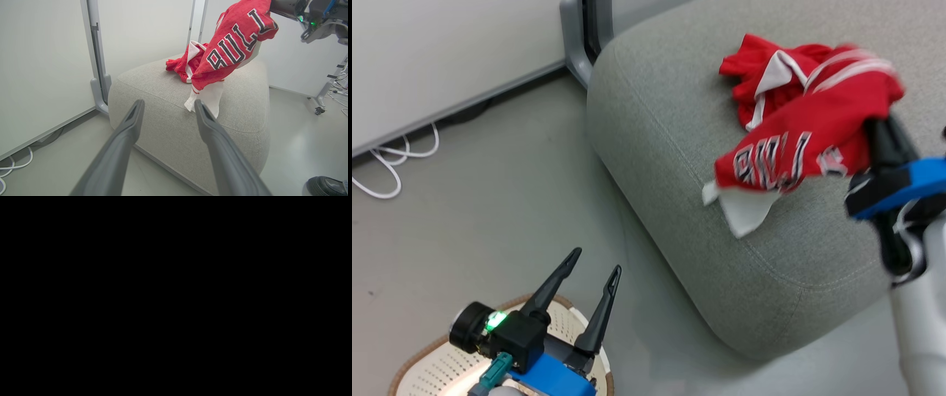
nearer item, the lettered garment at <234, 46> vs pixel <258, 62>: The lettered garment at <234, 46>
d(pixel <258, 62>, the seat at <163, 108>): 80.5 centimeters
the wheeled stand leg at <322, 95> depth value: 116.6 centimeters
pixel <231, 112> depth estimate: 33.8 centimeters
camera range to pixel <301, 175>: 56.6 centimeters
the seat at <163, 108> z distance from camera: 38.1 centimeters
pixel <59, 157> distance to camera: 54.9 centimeters
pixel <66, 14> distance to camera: 49.9 centimeters
